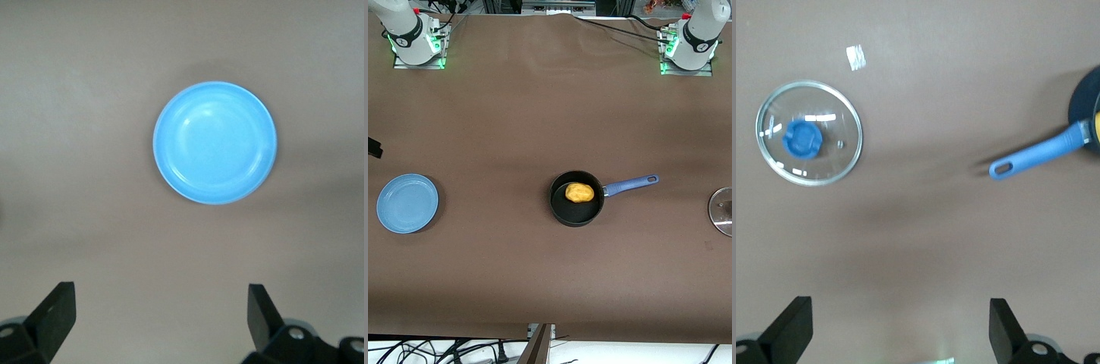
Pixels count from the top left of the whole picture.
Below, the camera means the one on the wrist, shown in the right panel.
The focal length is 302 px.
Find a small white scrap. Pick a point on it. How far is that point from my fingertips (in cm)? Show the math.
Where the fingertips would meet: pixel (902, 303), depth ≈ 16.4 cm
Small white scrap: pixel (856, 57), depth ≈ 47.2 cm
Ahead = object depth - fingertip depth = 47.2 - 16.4 = 30.8 cm
Right of the fingertips ≈ -9.2 cm
Down from the fingertips ≈ -27.0 cm
Straight-line distance = √(ahead² + right² + down²) = √(30.8² + (-9.2)² + (-27.0)²) = 42.0 cm
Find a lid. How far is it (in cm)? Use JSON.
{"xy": [809, 132], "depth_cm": 45.9}
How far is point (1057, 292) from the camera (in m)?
0.629
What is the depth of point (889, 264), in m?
0.582
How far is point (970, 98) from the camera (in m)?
0.502
